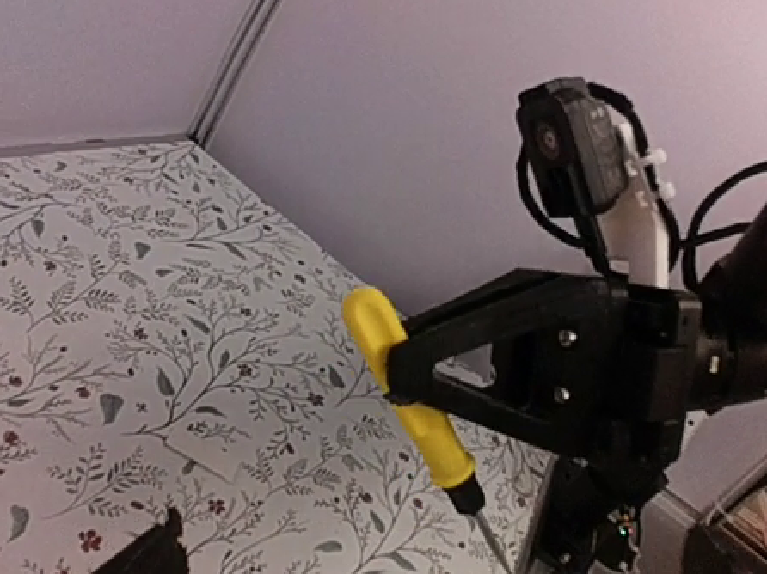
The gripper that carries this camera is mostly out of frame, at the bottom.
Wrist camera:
To line the gripper up with the yellow handle at (374, 322), it needs to move 20 millimeters to the left.
Along the tool axis, the yellow handle at (374, 322) sits beyond the tool tip by 105 millimeters.
